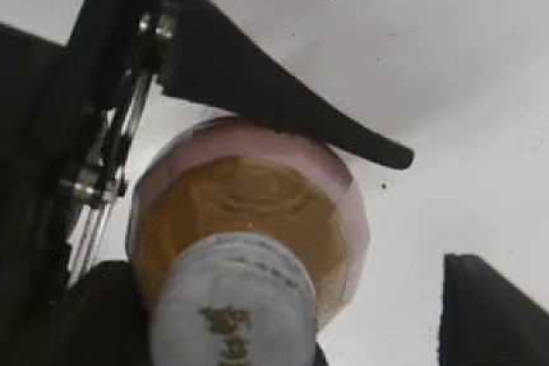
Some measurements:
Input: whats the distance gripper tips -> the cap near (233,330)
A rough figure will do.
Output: 3 cm
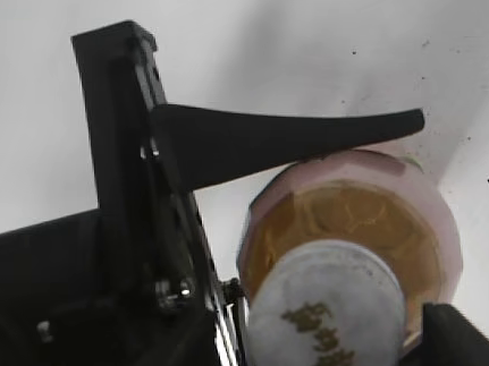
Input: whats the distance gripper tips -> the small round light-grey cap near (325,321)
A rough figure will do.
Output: 4 cm
